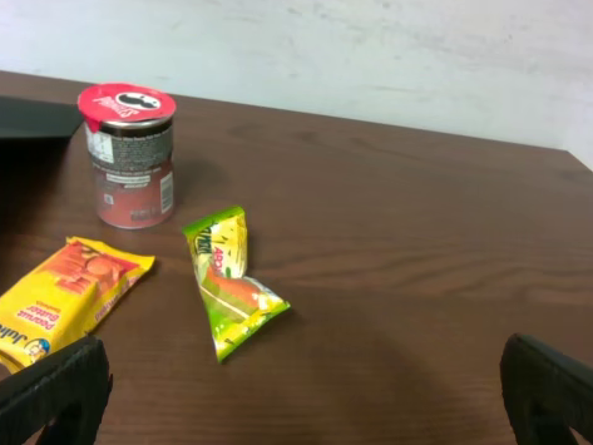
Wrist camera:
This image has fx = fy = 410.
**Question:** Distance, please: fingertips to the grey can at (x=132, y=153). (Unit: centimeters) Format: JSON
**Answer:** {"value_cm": 25.6}

